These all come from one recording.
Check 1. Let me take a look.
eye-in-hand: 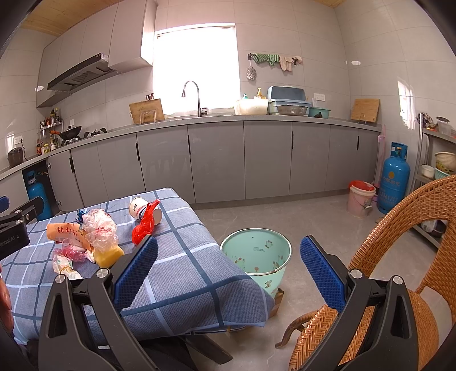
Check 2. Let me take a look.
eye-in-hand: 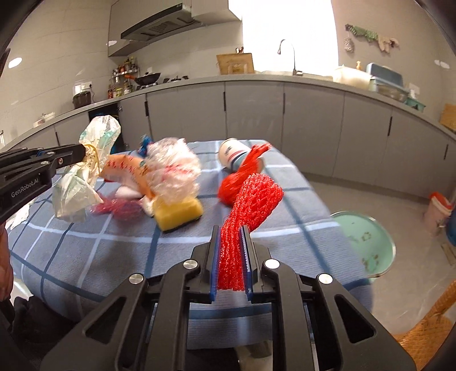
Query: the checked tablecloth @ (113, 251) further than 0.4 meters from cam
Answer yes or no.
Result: no
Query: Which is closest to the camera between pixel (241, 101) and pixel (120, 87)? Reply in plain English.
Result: The closer one is pixel (241, 101).
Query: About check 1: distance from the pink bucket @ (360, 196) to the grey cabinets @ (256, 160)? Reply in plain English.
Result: I get 0.94 meters.
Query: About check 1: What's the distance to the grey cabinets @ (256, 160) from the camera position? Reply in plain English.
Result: It's roughly 1.39 meters from the lens.
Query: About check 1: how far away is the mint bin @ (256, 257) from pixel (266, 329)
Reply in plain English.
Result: Around 0.34 meters.
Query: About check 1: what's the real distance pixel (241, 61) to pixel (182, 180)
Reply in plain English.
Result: Looks like 1.40 meters.
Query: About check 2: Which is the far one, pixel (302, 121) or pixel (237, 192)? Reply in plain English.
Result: Pixel (302, 121) is deeper.
